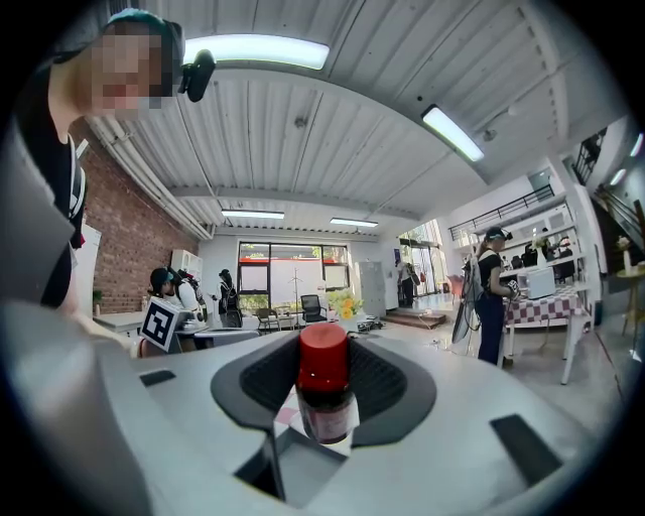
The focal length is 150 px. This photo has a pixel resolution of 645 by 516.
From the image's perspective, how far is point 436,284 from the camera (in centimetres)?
465.9

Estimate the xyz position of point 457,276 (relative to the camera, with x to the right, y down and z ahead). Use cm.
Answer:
(410.1, 70.5, 371.0)

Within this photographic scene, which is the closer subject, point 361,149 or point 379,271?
point 361,149

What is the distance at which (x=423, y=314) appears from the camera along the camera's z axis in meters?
3.321

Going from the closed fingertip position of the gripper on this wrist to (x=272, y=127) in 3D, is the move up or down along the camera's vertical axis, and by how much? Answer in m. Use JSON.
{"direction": "up", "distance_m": 1.555}

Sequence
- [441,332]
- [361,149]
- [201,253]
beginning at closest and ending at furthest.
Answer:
[361,149] < [441,332] < [201,253]

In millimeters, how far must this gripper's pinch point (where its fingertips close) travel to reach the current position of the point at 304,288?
4386

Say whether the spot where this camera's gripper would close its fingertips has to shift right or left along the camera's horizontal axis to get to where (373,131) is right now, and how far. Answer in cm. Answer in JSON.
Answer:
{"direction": "right", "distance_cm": 64.2}

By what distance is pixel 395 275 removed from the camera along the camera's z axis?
493.2cm

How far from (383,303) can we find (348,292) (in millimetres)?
4614

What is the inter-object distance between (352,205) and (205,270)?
415.7 centimetres

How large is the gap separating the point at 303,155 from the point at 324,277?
340.2cm

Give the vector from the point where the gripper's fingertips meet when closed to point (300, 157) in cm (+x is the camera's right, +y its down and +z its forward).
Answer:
(-31.0, -143.4, 184.8)

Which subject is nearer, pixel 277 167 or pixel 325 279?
pixel 277 167

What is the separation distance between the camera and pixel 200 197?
2180 mm

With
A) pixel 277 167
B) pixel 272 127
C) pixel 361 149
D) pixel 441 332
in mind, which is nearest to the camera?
pixel 272 127

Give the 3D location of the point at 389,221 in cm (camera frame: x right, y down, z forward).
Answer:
(196.6, -95.8, 420.4)

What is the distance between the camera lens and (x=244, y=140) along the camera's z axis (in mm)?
1550

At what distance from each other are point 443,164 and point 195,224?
511.0 cm

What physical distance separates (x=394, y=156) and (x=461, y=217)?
3.739 meters

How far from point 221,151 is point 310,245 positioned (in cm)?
342.5

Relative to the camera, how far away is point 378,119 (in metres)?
1.371

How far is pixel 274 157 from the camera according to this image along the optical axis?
192.2 cm

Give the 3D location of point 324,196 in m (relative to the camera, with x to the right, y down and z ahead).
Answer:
(0.023, -1.172, 2.961)

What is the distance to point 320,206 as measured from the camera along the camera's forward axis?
2.956 metres

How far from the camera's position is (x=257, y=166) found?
204.2 cm

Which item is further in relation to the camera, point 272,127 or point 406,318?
point 406,318
